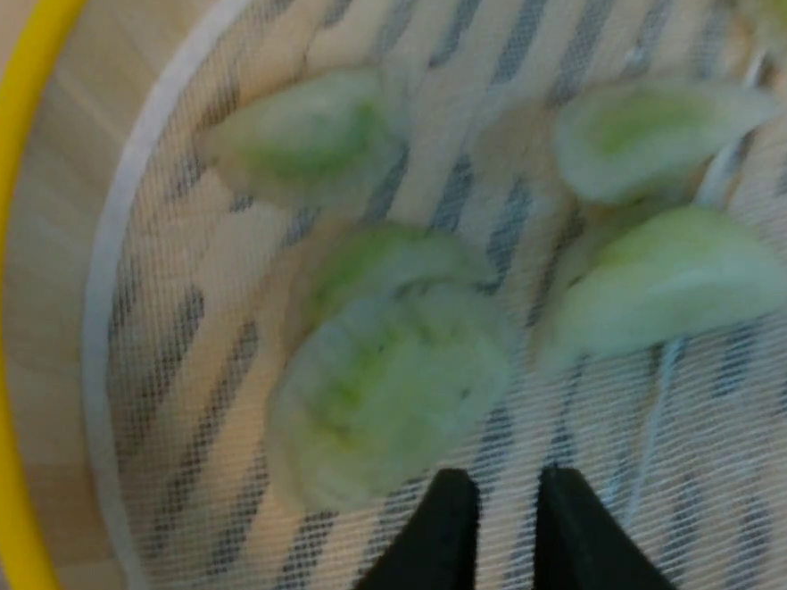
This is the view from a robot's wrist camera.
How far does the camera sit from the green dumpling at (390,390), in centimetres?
15 cm
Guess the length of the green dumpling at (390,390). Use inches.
2 in
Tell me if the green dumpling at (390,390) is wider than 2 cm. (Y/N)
Y
